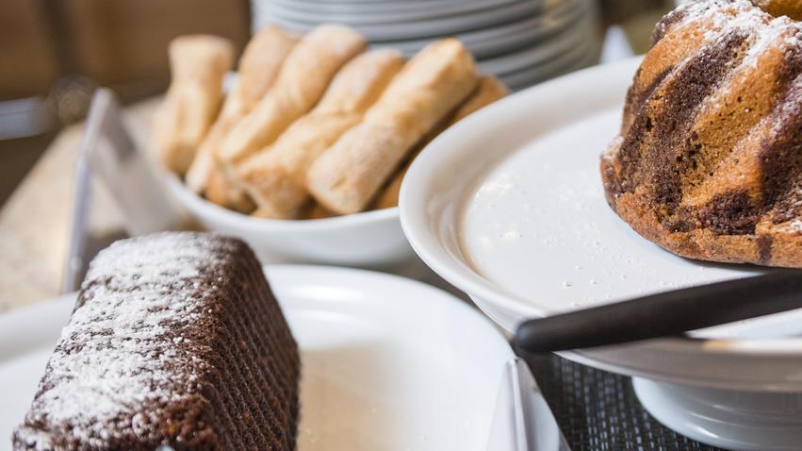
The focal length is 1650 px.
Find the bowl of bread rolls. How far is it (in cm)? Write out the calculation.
Position in the image: (309, 137)
Edge pixels: (159, 157), (504, 93)
Size in the image = sqrt((504 - 159)**2 + (157 - 93)**2) = 351 px
Real size ~ 19.8 cm
Depth = focal length * real size / size in the image = 1650 * 19.8 / 351 = 93.1 cm
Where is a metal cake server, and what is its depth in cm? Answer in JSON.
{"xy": [745, 299], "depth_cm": 58.6}
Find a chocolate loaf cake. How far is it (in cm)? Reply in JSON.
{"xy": [176, 392], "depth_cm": 65.3}
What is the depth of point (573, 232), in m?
0.712
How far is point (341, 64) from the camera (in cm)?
99.2
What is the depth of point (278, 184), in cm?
88.6
